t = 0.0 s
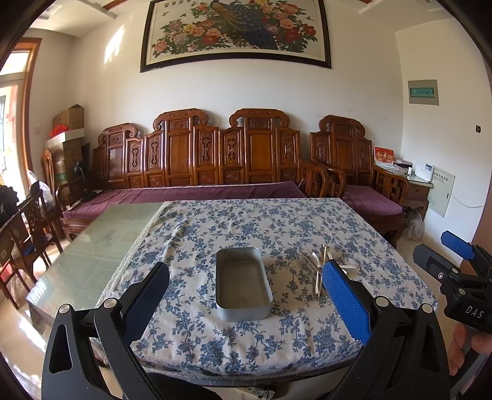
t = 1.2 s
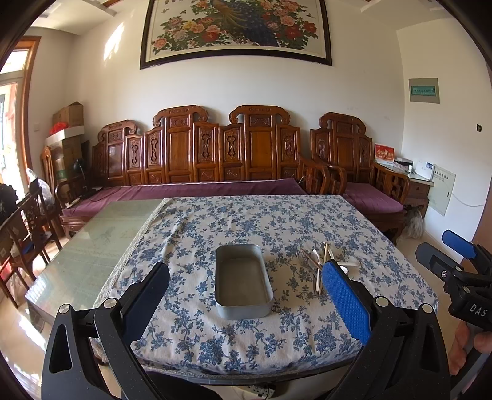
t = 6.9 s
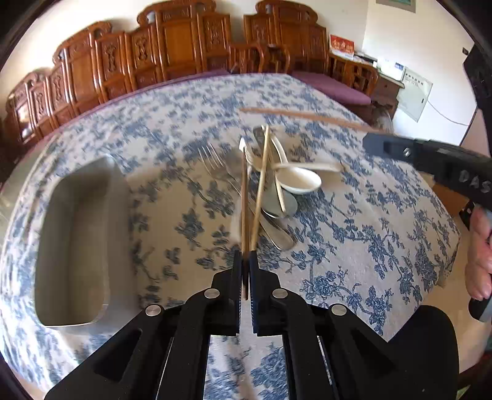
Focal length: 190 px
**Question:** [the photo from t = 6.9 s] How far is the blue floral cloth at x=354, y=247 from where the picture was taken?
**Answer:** about 19 cm

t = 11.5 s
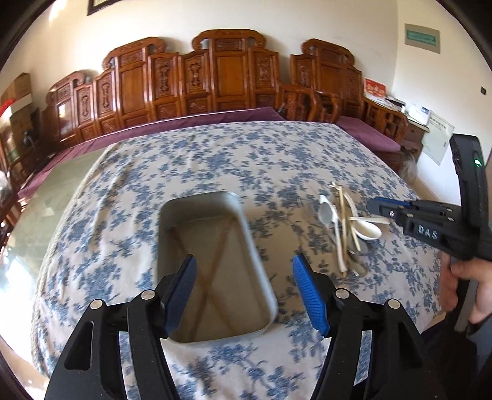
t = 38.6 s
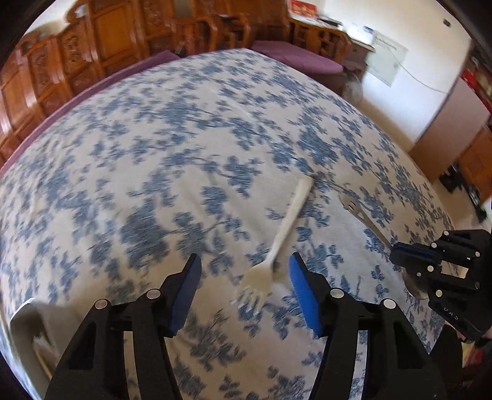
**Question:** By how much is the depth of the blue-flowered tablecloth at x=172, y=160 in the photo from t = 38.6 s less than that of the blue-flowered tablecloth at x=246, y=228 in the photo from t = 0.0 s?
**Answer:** 53 cm

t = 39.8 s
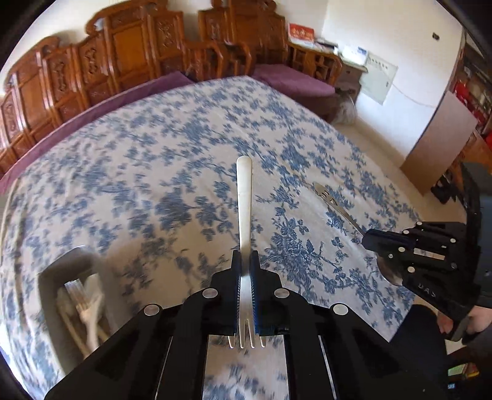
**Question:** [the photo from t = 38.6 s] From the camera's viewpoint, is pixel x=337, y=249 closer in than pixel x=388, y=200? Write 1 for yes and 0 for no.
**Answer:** 1

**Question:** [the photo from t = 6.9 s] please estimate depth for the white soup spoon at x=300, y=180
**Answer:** about 23 cm

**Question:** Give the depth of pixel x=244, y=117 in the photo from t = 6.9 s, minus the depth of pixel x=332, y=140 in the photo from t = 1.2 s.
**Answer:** -118 cm

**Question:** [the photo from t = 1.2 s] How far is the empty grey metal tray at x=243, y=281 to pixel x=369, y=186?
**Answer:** about 157 cm

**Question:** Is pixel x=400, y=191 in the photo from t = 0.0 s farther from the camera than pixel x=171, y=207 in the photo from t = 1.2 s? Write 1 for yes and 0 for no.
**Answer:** 1

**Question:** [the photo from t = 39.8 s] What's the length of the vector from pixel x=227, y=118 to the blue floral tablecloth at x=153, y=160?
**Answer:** about 19 cm

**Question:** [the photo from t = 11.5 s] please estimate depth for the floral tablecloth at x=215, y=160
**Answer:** about 47 cm

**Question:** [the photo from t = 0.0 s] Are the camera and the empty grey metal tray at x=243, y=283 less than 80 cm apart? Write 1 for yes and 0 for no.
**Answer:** 1

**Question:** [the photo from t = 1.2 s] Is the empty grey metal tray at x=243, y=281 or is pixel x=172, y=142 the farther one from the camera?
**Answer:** pixel x=172, y=142

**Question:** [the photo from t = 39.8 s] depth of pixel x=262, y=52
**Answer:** about 105 cm

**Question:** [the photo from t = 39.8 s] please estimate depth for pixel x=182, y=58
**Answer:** about 85 cm

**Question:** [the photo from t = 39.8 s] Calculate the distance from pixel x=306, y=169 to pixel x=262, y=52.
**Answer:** about 132 cm

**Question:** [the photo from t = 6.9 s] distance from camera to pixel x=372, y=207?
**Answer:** about 22 cm

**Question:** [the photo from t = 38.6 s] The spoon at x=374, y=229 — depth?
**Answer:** about 18 cm

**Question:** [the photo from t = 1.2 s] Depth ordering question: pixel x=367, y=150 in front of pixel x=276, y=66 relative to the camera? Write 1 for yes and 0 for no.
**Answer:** 0

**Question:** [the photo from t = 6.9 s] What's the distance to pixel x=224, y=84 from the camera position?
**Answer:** about 50 cm

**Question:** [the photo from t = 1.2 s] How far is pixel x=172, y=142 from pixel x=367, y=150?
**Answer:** about 186 cm

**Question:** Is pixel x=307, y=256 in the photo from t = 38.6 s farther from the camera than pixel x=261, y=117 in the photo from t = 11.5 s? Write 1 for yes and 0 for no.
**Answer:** 0

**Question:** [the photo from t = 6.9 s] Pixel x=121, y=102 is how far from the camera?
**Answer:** about 48 cm

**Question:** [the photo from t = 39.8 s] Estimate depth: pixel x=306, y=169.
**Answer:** about 32 cm

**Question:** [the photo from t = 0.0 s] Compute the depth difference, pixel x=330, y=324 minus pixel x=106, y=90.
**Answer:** about -94 cm

